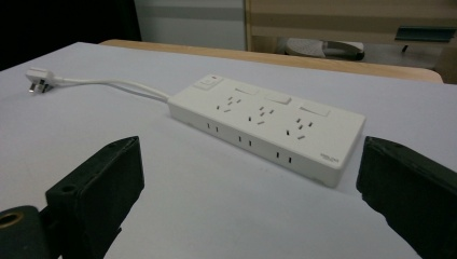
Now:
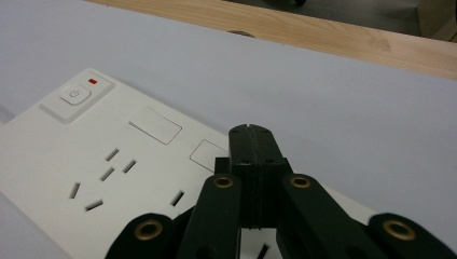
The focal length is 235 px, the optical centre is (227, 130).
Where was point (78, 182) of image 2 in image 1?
[218, 105]
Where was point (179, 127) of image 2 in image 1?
[258, 90]
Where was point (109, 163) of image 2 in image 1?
[229, 100]
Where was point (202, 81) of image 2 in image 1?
[262, 83]
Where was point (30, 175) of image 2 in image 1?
[198, 104]
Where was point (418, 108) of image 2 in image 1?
[383, 91]
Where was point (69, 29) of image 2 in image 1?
[185, 66]
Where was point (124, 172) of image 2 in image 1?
[237, 102]
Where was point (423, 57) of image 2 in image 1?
[395, 75]
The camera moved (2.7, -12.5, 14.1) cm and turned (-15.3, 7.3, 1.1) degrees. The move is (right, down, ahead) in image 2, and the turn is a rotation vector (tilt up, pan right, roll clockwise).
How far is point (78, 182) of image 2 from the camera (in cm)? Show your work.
In image 1: (218, 105)
Lens distortion: small
Without the rotation = (218, 105) rotated by (15.3, -7.3, -1.1) degrees = (185, 38)
Disparity in y = 38 - 182 = -144 px
Pixels from centre = 38 - 130 = -92 px
Depth = (focal length * move down - pixels from centre * move ahead) / disparity = (235 * (-12.5) - (-92) * 14.1) / (-144) = (-2937.5 - (-1297.2)) / (-144) = -1640.3 / (-144) = 11.4 cm
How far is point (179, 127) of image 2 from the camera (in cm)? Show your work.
In image 1: (258, 90)
Lens distortion: small
Without the rotation = (258, 90) rotated by (15.3, -7.3, -1.1) degrees = (228, 21)
Disparity in y = 21 - 127 = -106 px
Pixels from centre = 21 - 130 = -109 px
Depth = (focal length * move down - pixels from centre * move ahead) / disparity = (235 * (-12.5) - (-109) * 14.1) / (-106) = (-2937.5 - (-1536.9)) / (-106) = -1400.6 / (-106) = 13.2 cm
